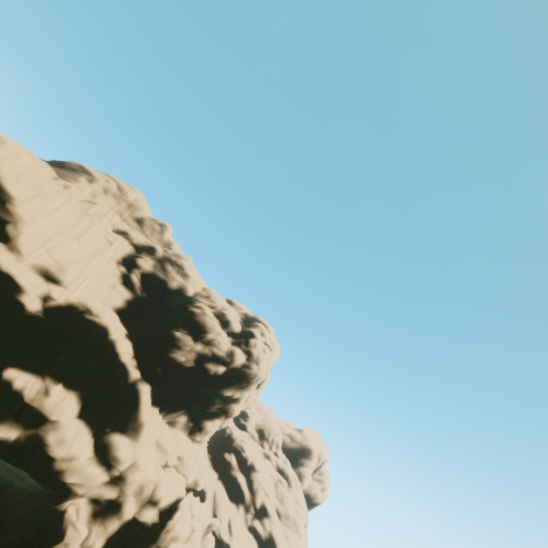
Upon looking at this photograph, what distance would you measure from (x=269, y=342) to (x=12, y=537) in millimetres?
27842

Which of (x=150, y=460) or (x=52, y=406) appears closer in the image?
(x=52, y=406)

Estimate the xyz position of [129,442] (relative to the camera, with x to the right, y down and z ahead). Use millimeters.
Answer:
(-10490, 12301, 24772)

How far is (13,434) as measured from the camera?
67.4 feet

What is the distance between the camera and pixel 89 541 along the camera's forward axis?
19989 millimetres

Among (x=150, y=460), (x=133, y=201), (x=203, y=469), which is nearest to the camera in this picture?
(x=150, y=460)

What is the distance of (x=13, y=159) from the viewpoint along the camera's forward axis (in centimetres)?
2679

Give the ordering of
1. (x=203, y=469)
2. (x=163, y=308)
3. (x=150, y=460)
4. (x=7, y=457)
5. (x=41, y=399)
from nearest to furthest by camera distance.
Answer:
(x=7, y=457) < (x=41, y=399) < (x=150, y=460) < (x=203, y=469) < (x=163, y=308)

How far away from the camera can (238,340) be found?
123 feet

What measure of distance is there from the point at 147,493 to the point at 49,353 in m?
12.0

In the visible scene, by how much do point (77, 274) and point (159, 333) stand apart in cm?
842

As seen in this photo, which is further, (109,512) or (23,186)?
(23,186)

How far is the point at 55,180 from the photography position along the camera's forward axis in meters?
34.1

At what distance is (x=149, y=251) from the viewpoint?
129ft

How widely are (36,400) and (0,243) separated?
10.9 m

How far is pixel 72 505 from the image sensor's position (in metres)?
19.9

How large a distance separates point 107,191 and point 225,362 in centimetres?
2406

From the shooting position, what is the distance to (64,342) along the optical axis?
83.2ft

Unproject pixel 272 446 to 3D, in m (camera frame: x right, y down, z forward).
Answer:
(-0.28, 31.42, 62.35)

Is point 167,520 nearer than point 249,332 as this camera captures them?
Yes

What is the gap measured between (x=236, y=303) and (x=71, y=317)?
23.2m

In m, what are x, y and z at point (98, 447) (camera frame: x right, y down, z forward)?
(-12.15, 12.05, 23.61)

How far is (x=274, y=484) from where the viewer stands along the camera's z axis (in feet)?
174
